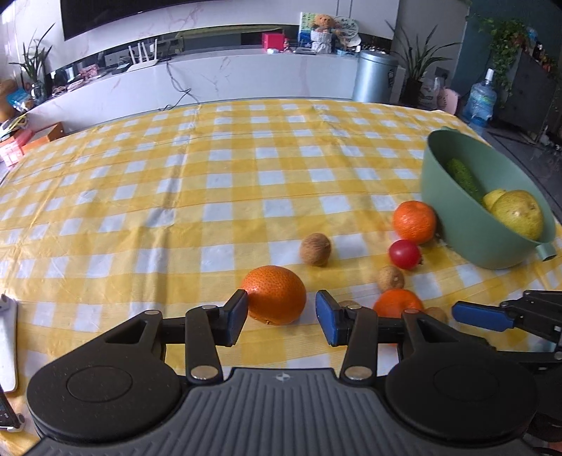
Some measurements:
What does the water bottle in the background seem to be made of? Clear plastic
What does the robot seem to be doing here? Picking up a round orange fruit
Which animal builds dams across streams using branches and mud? Beavers build dams across streams with branches and mud.
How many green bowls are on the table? Just one
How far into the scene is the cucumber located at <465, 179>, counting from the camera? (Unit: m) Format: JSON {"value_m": 0.259}
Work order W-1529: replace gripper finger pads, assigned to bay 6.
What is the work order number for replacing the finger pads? The work order number is W-1529.
